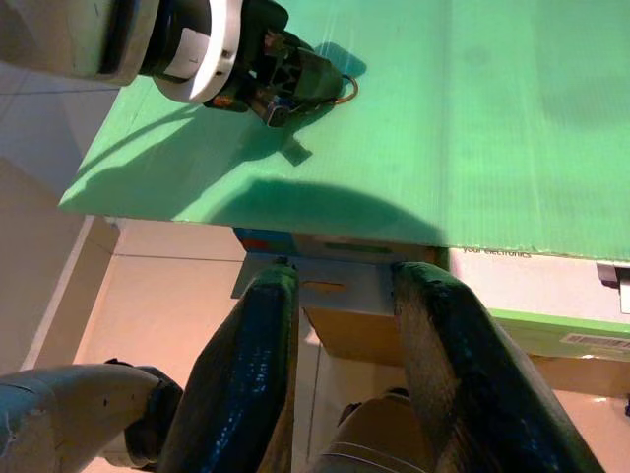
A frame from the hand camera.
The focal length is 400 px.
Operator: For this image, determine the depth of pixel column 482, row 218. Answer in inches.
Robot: Its depth is about 8.0 inches.
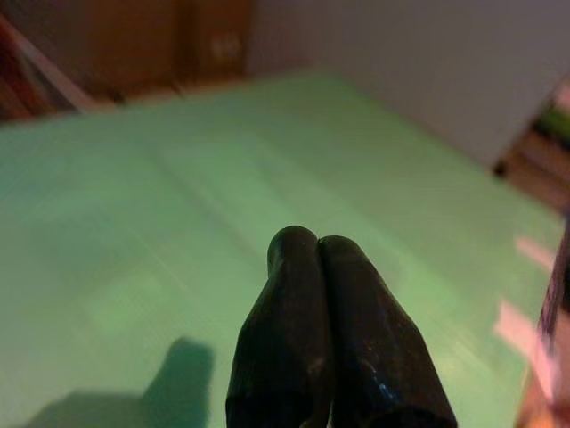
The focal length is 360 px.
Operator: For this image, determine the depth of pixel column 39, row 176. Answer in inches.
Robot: Its depth is about 11.2 inches.
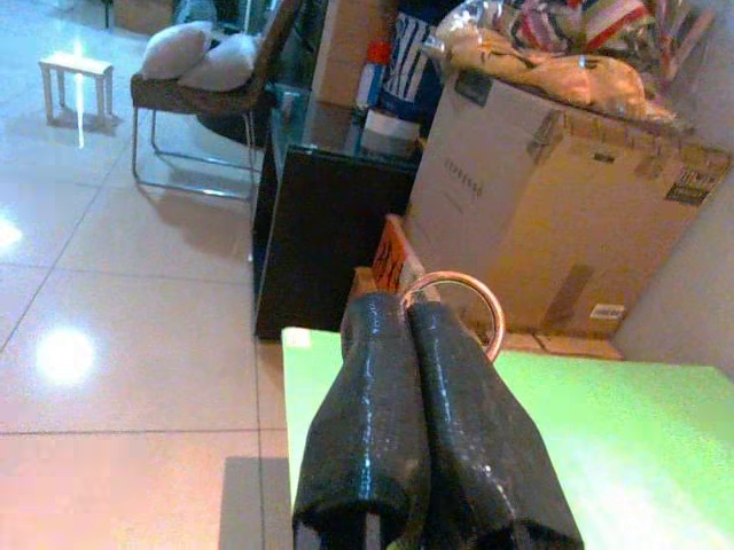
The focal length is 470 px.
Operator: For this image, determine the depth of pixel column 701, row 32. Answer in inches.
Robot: Its depth is about 26.7 inches.
